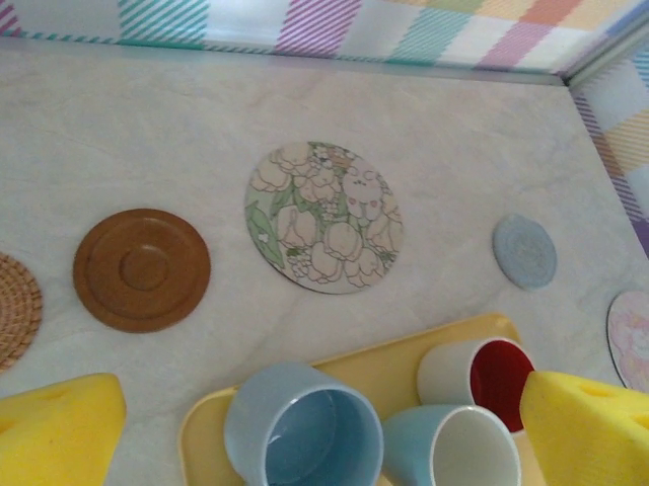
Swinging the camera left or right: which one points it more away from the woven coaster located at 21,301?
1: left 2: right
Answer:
2: right
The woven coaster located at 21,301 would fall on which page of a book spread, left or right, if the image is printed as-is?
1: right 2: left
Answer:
2: left
